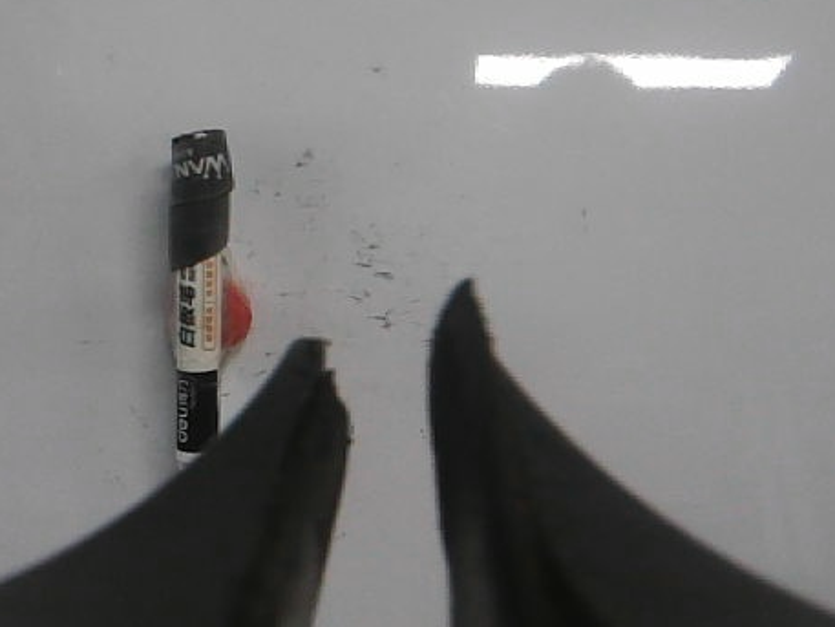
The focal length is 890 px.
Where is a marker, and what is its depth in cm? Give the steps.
Location: (201, 167)
Endpoints: (173, 296), (222, 298)
Size in the image = √((222 - 173)² + (298 - 296)²) = 49 px
Physical size ≈ 1.7 cm
Distance = focal length × physical size / size in the image = 890 × 1.7 / 49 = 30.9 cm
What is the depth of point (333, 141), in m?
0.322
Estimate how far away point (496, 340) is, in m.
0.328
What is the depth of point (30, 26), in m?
0.320
